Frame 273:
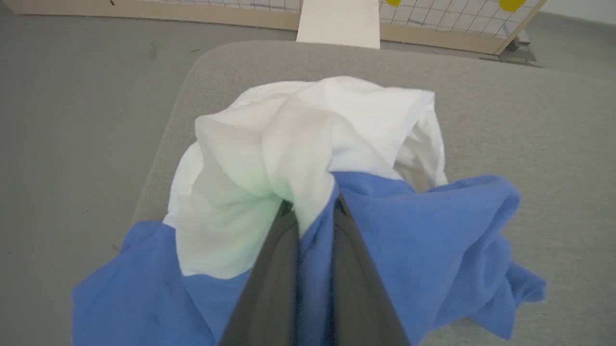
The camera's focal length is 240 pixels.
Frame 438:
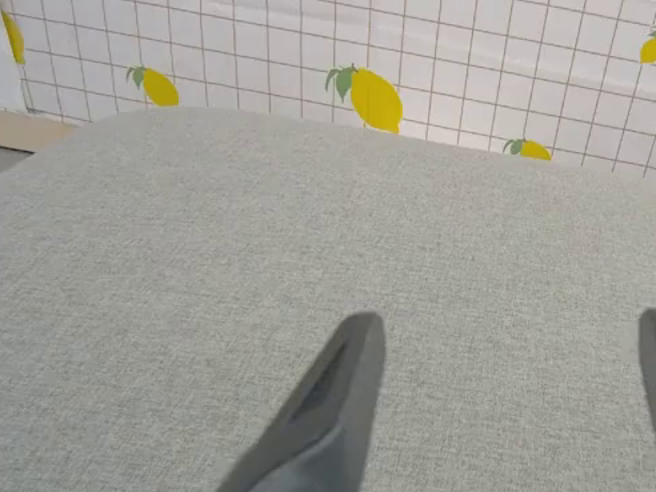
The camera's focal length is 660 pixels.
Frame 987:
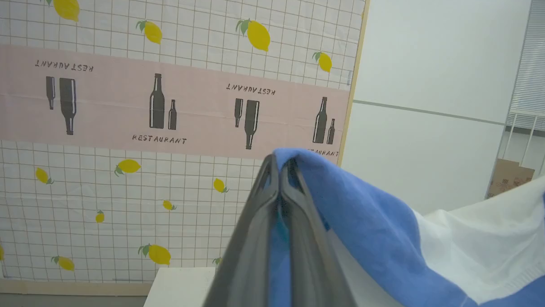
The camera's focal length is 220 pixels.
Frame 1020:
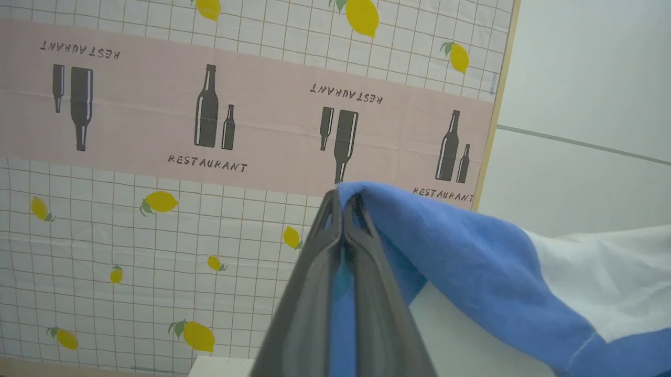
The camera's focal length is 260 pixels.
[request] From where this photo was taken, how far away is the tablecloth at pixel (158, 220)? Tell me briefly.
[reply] I'd say 59.5 centimetres.
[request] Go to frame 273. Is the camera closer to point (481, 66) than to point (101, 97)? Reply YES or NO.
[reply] YES
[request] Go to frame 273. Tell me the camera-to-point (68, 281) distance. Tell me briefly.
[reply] I'd say 52.8 centimetres.
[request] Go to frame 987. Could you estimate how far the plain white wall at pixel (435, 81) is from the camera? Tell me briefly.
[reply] Around 114.3 centimetres.
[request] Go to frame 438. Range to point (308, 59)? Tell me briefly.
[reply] 102.1 centimetres.
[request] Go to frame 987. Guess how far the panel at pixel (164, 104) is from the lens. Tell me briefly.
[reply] About 73.1 centimetres.
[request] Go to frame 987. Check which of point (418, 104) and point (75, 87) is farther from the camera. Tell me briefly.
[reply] I'd go with point (418, 104).
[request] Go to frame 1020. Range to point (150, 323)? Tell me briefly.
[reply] It's about 63.1 centimetres away.
